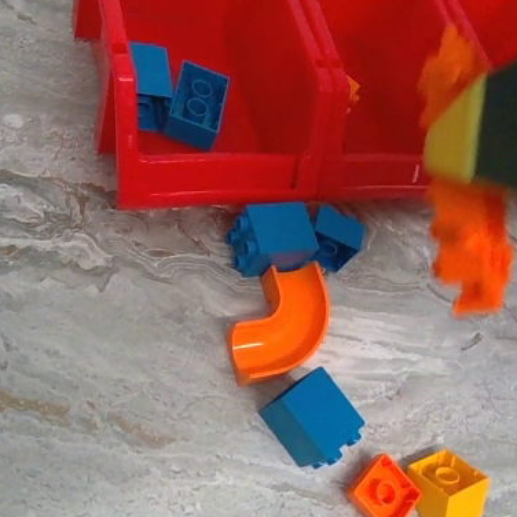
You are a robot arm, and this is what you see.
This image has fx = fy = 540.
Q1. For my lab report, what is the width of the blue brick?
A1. 4.3 cm

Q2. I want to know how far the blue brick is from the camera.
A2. 27.4 cm

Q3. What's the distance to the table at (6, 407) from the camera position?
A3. 25.5 cm

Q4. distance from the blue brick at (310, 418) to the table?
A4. 14.8 cm

